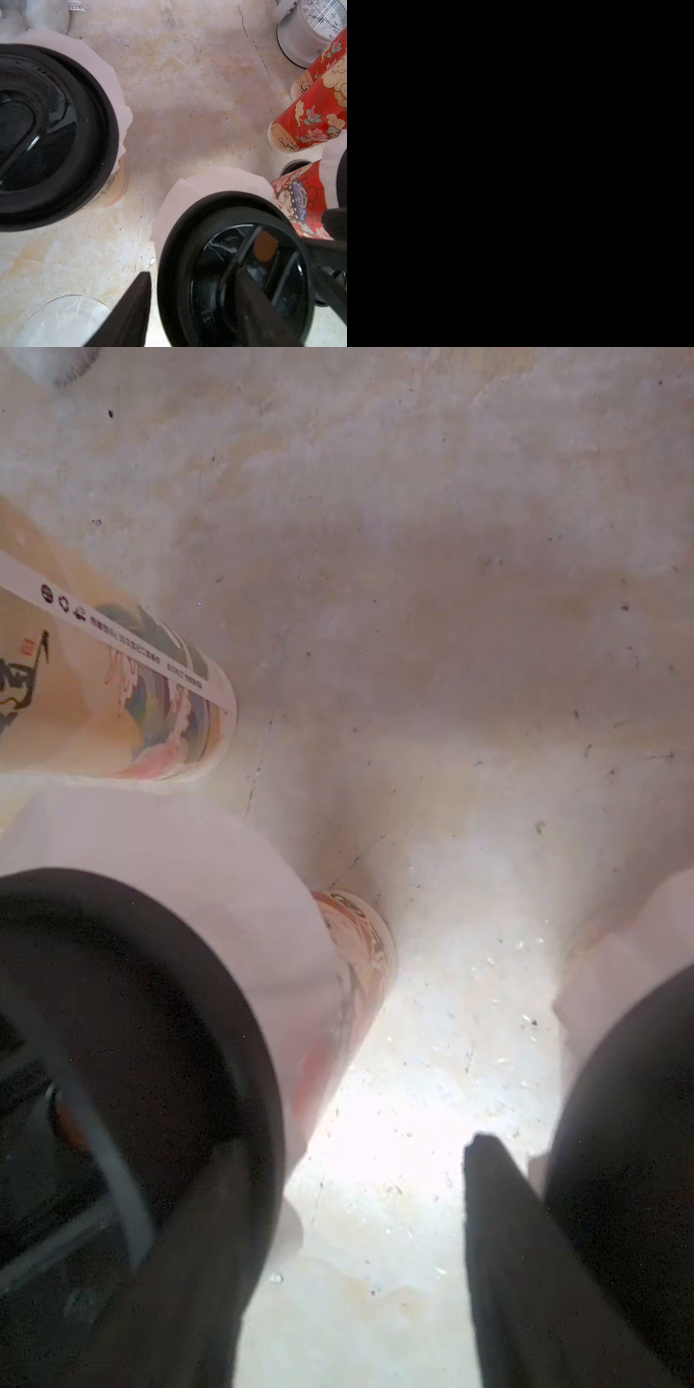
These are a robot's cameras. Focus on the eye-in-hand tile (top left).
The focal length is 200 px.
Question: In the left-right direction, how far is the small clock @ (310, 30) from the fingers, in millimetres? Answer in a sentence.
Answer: Measured sideways from the fingers, the position of the small clock @ (310, 30) is 199 millimetres to the right.

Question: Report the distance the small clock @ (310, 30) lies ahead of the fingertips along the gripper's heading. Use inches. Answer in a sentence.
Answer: The axial distance from the jaws to the small clock @ (310, 30) is 13 inches.

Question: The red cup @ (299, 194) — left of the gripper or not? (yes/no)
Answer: No.

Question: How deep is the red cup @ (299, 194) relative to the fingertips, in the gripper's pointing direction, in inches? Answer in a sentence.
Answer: In the gripper's forward direction, the gap from the tips to the red cup @ (299, 194) measures 4 inches.

